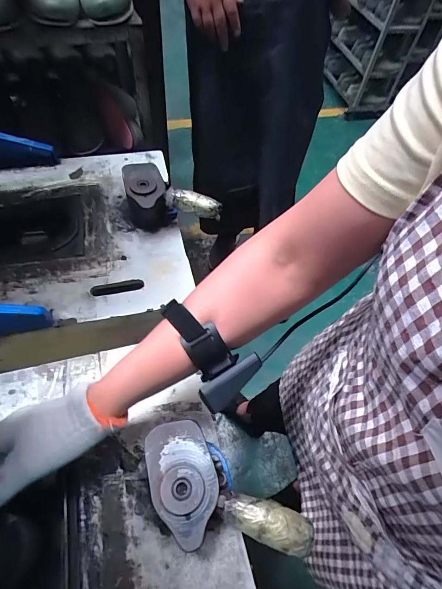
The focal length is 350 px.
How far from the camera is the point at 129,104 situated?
96.7 centimetres

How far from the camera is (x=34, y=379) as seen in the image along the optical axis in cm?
45.7

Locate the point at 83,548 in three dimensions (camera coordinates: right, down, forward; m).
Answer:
(-0.142, 0.264, 0.361)

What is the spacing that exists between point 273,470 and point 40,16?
1.310 m

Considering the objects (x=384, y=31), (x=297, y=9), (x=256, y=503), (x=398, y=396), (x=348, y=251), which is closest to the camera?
(x=398, y=396)

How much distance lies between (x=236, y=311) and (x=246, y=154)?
0.842 metres

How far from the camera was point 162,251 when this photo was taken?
58.8cm

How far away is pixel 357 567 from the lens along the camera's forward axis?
1.434 feet

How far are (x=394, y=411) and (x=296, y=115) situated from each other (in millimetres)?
993

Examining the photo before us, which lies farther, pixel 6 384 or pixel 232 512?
pixel 6 384

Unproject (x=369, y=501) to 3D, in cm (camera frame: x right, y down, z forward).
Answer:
(13.4, 18.7, 31.5)

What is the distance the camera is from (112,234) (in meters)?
0.607

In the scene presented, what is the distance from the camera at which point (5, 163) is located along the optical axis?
0.672 m

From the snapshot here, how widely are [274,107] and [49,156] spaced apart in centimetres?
59.8

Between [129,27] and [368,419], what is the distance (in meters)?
0.741

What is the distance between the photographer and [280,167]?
3.828ft

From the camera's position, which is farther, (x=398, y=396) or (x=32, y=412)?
(x=32, y=412)

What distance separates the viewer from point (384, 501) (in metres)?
0.298

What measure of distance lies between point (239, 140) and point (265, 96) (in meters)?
0.139

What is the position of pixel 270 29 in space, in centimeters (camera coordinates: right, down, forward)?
(11.0, -58.9, 77.4)

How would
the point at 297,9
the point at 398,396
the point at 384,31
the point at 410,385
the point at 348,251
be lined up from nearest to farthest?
1. the point at 410,385
2. the point at 398,396
3. the point at 348,251
4. the point at 297,9
5. the point at 384,31

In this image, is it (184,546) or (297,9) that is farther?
(297,9)

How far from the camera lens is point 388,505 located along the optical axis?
11.56 inches
